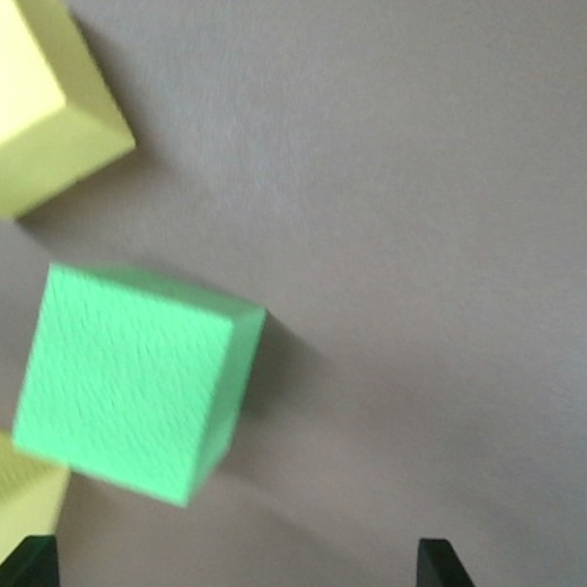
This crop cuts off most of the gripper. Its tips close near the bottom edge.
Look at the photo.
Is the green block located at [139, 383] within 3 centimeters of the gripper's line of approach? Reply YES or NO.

NO.

